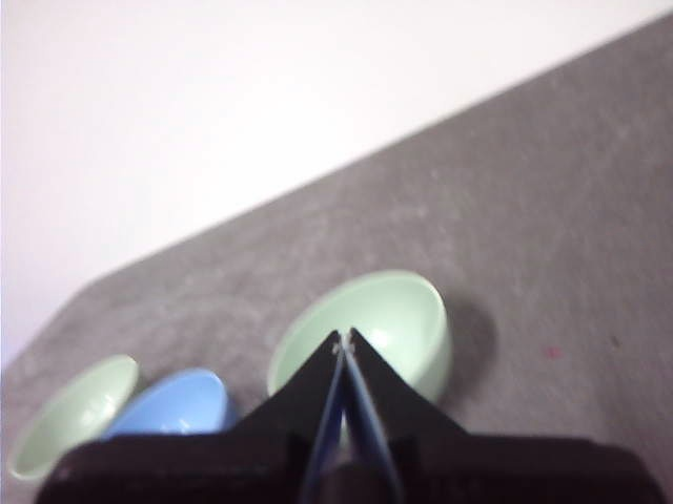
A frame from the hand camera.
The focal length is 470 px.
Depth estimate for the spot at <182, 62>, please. 76.9 cm.
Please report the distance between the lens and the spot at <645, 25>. 65.1 cm.
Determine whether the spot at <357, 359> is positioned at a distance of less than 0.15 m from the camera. Yes.
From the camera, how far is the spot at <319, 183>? 83.6 cm.
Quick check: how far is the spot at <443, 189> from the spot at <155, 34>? 52.9 cm.
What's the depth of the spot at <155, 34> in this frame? 75.2 cm.
